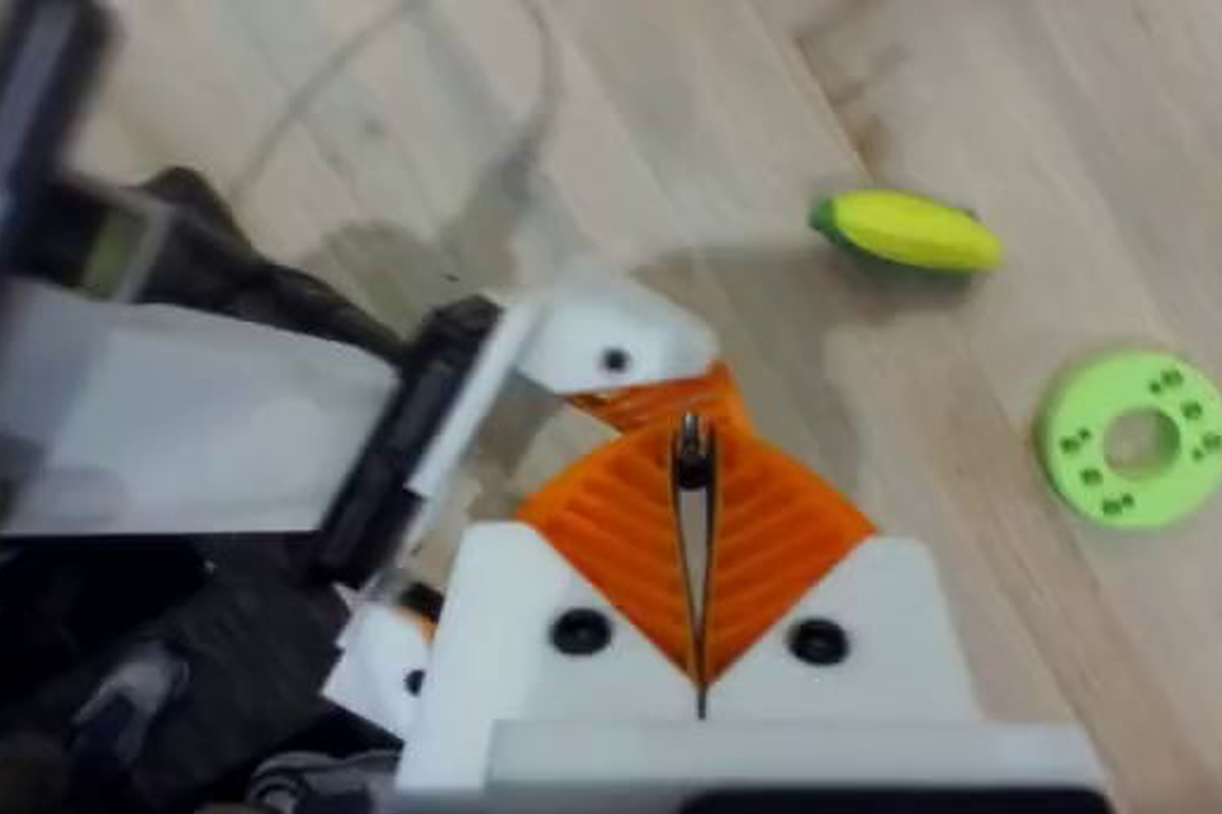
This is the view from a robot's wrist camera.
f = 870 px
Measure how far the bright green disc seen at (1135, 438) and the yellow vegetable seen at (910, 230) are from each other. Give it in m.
0.165

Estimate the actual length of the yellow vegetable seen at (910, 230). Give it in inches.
3.6

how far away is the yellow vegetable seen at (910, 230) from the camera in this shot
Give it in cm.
40.7

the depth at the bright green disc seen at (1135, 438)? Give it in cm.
44.6

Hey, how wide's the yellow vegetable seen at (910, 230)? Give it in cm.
3.5

